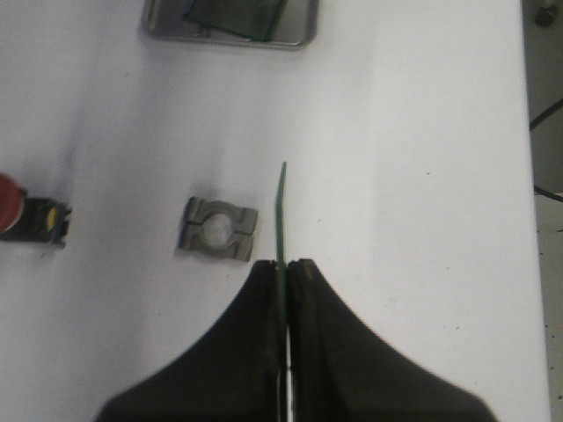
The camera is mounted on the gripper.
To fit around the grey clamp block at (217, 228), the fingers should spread 5.1 centimeters.
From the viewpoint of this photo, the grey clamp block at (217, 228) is 32.0 centimeters away.
